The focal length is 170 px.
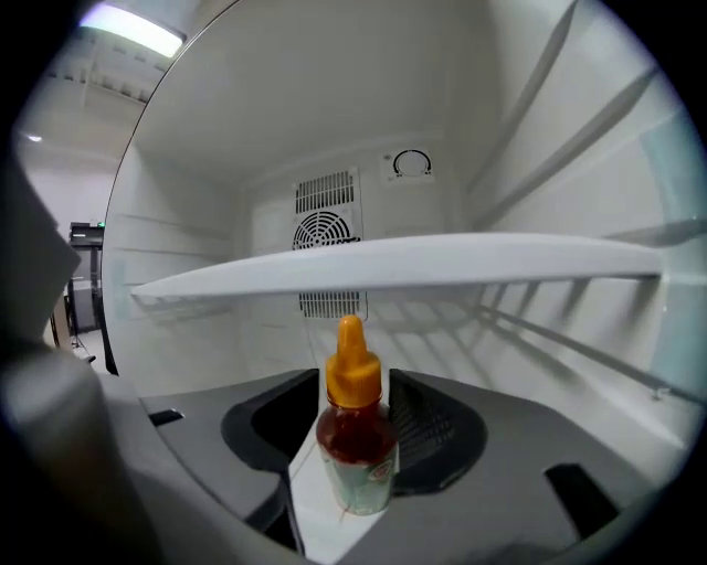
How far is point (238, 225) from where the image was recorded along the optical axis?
248 millimetres

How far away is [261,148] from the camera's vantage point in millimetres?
171

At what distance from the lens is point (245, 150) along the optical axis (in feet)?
0.55

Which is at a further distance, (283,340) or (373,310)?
(283,340)

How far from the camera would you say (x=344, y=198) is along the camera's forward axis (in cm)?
20.2

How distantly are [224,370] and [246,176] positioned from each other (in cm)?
33.2

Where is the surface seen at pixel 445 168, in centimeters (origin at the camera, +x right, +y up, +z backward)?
(10.7, 13.9, -16.0)

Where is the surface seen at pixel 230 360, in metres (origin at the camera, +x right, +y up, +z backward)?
(-0.222, -0.134, -0.240)

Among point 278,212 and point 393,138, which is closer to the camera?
point 393,138

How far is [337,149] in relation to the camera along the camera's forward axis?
19.3 cm

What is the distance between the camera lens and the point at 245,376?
0.26 m

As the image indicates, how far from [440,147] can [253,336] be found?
39.9 centimetres

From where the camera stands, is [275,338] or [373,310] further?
[275,338]

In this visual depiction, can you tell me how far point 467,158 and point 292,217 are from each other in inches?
9.25

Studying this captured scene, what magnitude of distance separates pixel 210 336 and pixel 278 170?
0.28 metres

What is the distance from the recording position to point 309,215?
0.21 m

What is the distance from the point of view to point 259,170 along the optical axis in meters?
0.21
